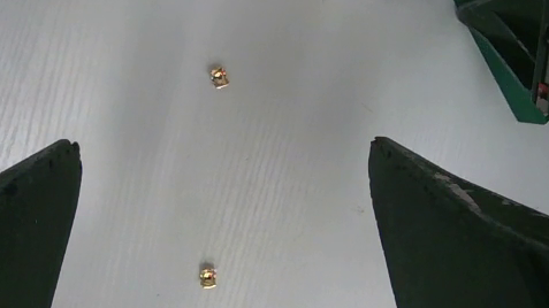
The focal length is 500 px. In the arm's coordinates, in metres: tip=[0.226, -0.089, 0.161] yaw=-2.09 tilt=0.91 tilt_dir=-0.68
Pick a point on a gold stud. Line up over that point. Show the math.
Gold stud: at (219, 75)
Going straight down, the gripper lands at: (174, 122)
Offset right in the picture ~ 0.027 m
Offset up in the picture ~ 0.029 m
Picture right, in the arm's axes = (cos(yaw), sin(yaw)) = (cos(-2.09), sin(-2.09)) = (-0.496, -0.868)
Picture up, in the arm's axes = (-sin(yaw), cos(yaw)) = (0.868, -0.496)
Move = offset right * picture right + offset up * picture up = 0.027 * (-0.496, -0.868) + 0.029 * (0.868, -0.496) = (0.012, -0.038) m
New position = tip + move = (0.226, -0.089) + (0.012, -0.038) = (0.238, -0.127) m
Length of the move = sqrt(0.012**2 + (-0.038)**2) = 0.040 m
Lined up before moving (within 0.02 m)? 0.040 >= 0.02, so no
